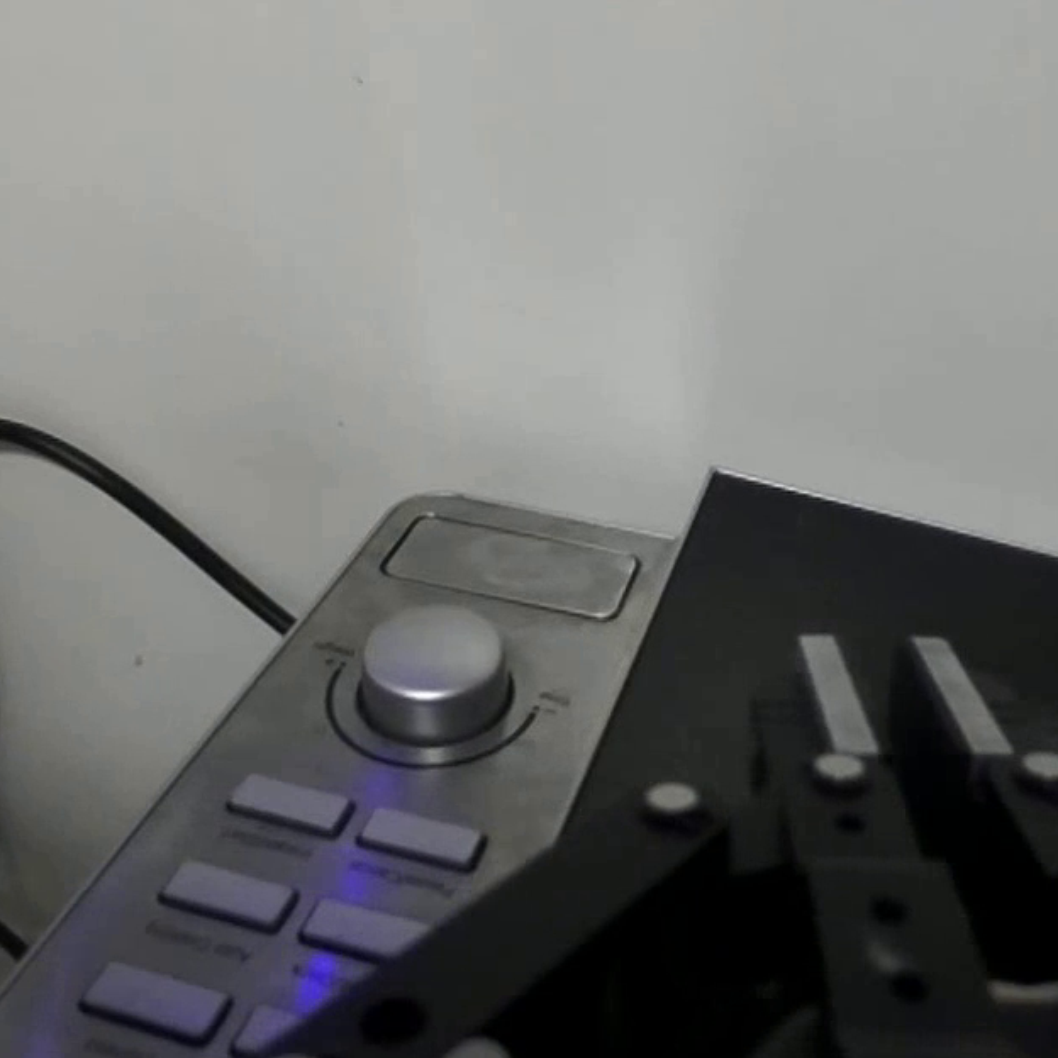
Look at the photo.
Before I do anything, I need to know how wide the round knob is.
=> around 3.1 cm
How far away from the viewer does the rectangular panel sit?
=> around 28.8 cm
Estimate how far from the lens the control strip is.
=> around 25.1 cm
